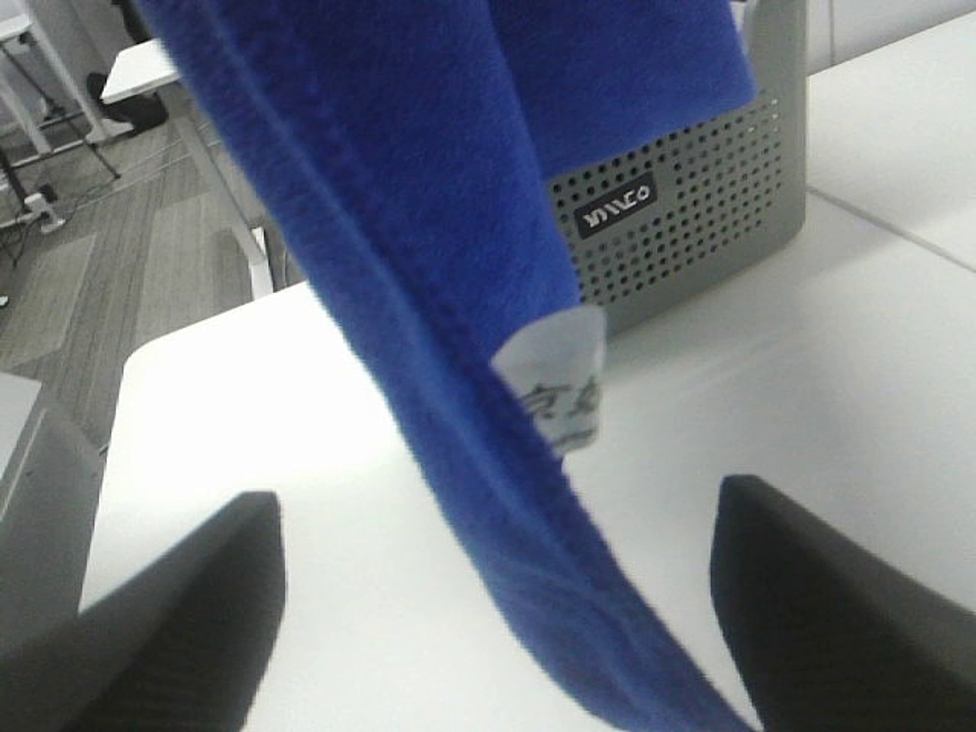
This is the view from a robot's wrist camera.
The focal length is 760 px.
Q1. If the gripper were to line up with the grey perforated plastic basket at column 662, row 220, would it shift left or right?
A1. It's right for the grey perforated plastic basket at column 662, row 220.

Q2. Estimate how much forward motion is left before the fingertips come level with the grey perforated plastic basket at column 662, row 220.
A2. About 38.7 cm.

